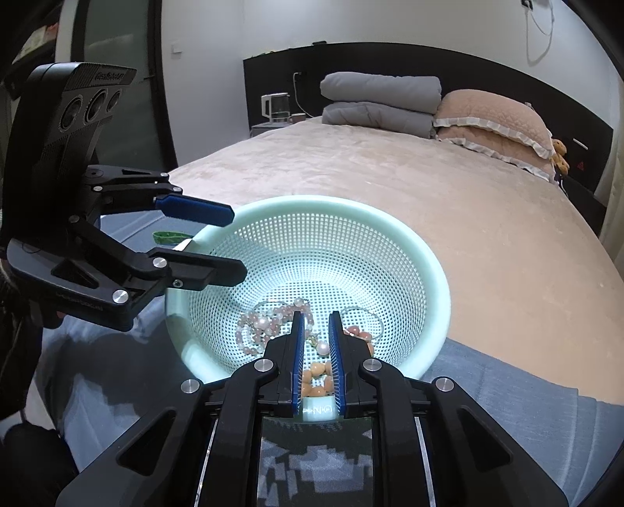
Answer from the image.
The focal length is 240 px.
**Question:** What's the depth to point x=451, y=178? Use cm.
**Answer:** 50.7 centimeters

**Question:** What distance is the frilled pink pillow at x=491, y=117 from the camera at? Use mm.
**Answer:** 715 millimeters

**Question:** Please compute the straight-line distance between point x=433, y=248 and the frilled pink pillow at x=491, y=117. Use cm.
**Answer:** 101.4 centimeters

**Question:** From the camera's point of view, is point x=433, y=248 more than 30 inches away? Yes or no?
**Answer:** no

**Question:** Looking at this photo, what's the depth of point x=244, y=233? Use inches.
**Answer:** 8.8 inches

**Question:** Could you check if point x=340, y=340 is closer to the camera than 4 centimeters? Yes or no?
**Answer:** no

